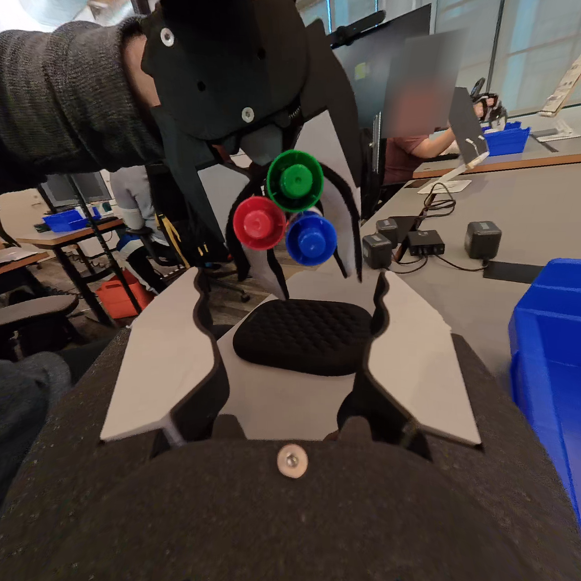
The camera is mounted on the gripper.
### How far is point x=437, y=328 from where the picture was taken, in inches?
Somewhere near 3.4 inches.

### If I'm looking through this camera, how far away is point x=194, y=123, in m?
Around 0.120 metres.

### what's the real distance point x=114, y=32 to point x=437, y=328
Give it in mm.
About 259 millimetres.

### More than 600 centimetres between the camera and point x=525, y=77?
No.

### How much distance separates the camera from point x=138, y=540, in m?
I'd say 0.040 metres.

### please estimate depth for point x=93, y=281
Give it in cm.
Somewhere near 284.0 centimetres.

